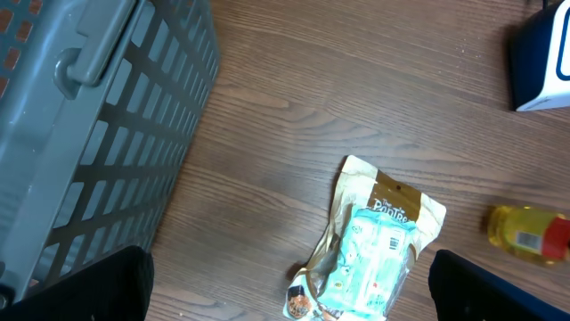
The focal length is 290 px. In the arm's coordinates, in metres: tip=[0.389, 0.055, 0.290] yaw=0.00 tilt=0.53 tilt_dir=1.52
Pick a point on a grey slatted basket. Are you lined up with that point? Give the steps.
Grey slatted basket: pixel (80, 116)
Where the gripper would land: (278, 202)
Gap right in the image ≈ -0.098 m
Gap up in the image ≈ 0.058 m
Image right, in the arm's axes = (cos(yaw), sin(yaw)) = (cos(0.00), sin(0.00)) = (1.000, 0.000)
Image up, in the arm's axes = (-sin(yaw), cos(yaw)) = (0.000, 1.000)
Move = gap right × image right + gap up × image up = -0.098 × (1.000, 0.000) + 0.058 × (0.000, 1.000) = (-0.098, 0.058) m
Goal = tip + move = (0.389, 0.055) + (-0.098, 0.058) = (0.291, 0.113) m
Distance to move = √((-0.098)² + 0.058²) = 0.114 m
Lined up (within 0.02 m)? 0.114 ≥ 0.02, so no
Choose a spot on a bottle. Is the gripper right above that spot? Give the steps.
Bottle: pixel (525, 234)
Where the gripper would land: (278, 202)
Gap right in the image ≈ 0.281 m
Gap up in the image ≈ -0.031 m
Image right, in the arm's axes = (cos(yaw), sin(yaw)) = (cos(0.00), sin(0.00)) = (1.000, 0.000)
Image up, in the arm's axes = (-sin(yaw), cos(yaw)) = (0.000, 1.000)
Move = gap right × image right + gap up × image up = 0.281 × (1.000, 0.000) + (-0.031) × (0.000, 1.000) = (0.281, -0.031) m
Goal = tip + move = (0.389, 0.055) + (0.281, -0.031) = (0.670, 0.024) m
Distance to move = √(0.281² + (-0.031)²) = 0.283 m
Lined up (within 0.02 m)? 0.283 ≥ 0.02, so no
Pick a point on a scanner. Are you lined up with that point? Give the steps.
Scanner: pixel (543, 61)
Where the gripper would land: (278, 202)
Gap right in the image ≈ 0.313 m
Gap up in the image ≈ 0.171 m
Image right, in the arm's axes = (cos(yaw), sin(yaw)) = (cos(0.00), sin(0.00)) = (1.000, 0.000)
Image up, in the arm's axes = (-sin(yaw), cos(yaw)) = (0.000, 1.000)
Move = gap right × image right + gap up × image up = 0.313 × (1.000, 0.000) + 0.171 × (0.000, 1.000) = (0.313, 0.171) m
Goal = tip + move = (0.389, 0.055) + (0.313, 0.171) = (0.702, 0.226) m
Distance to move = √(0.313² + 0.171²) = 0.357 m
Lined up (within 0.02 m)? 0.357 ≥ 0.02, so no
